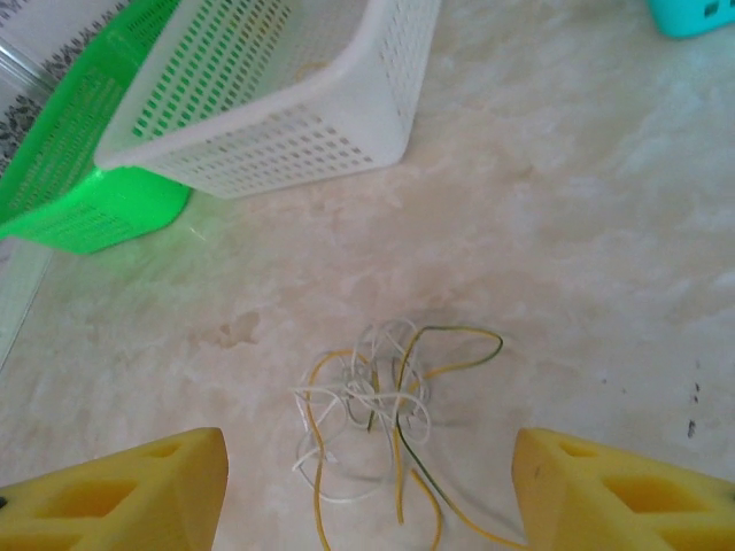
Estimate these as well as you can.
Is it the white basket at (202, 108) or the teal basket at (680, 17) that's closer to the gripper fingers?
1. the teal basket 2. the white basket
=> 1
Going 5 inches along the direction the fingers point: short of the green basket at (62, 203) still?
1. Yes 2. No
=> 1
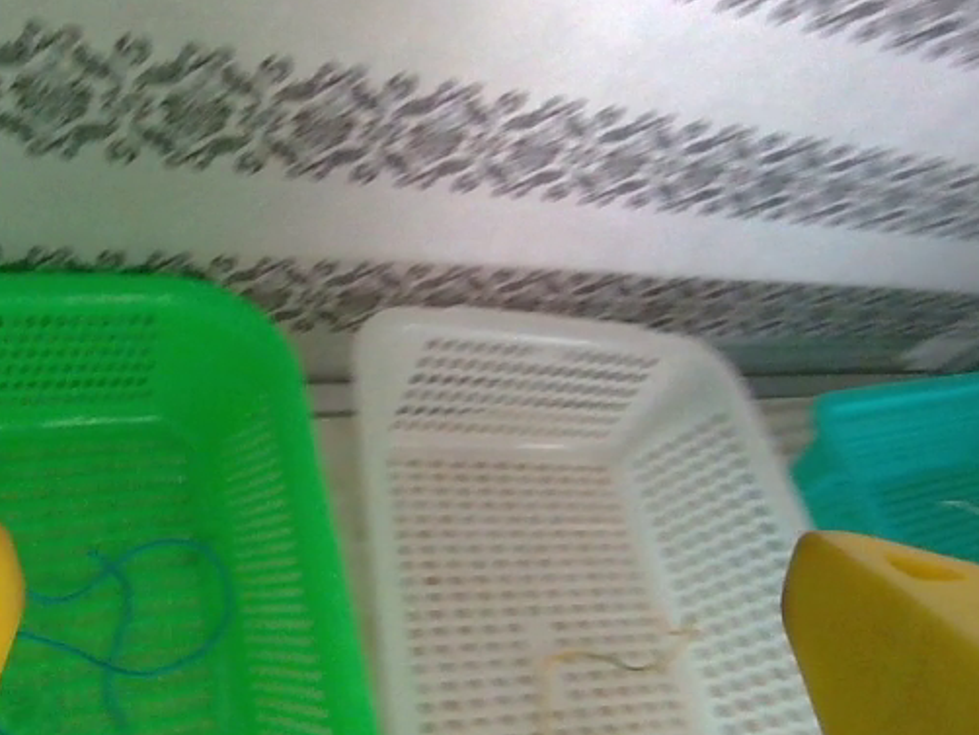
Going 19 inches along the direction the fingers point: short of the green basket at (106, 416) still?
1. Yes 2. No
=> 2
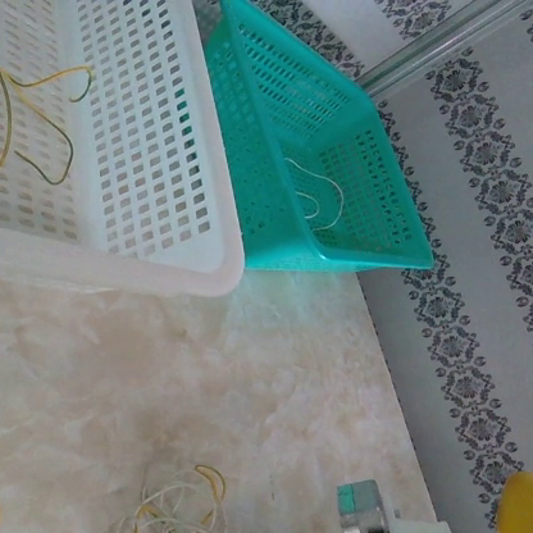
Going 7 inches along the direction the fingers point: short of the white basket at (141, 218) still?
1. Yes 2. No
=> 1
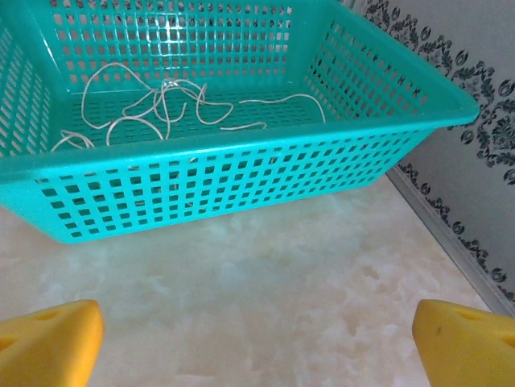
Going 8 inches along the direction the fingers point: short of the teal basket at (253, 48) still?
1. No 2. Yes
=> 2
